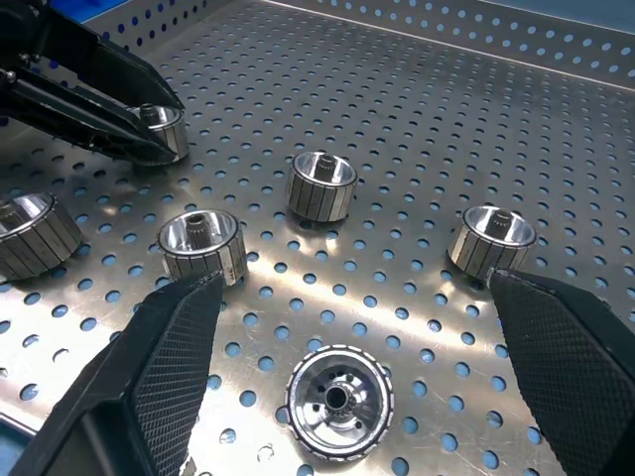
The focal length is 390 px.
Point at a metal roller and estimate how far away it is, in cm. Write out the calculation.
Position in the image: (322, 178)
Opposite edges: (288, 178), (353, 196)
Size in pixels = √((353 − 288)² + (196 − 178)²) = 67 px
Physical size ≈ 3.4 cm
Distance = focal length × physical size ÷ size in pixels = 390 × 3.4 ÷ 67 = 19.8 cm
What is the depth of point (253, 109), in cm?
28.6
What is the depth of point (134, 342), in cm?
6.6
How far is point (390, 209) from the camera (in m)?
0.228
